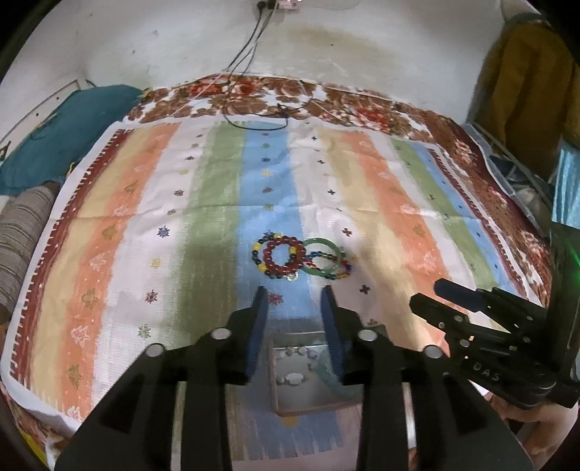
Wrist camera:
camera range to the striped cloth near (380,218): 441 mm
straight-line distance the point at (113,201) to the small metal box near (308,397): 515 mm
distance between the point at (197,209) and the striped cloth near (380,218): 365 mm
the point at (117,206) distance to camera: 355 mm
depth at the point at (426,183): 586 mm
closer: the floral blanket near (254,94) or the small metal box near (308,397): The small metal box
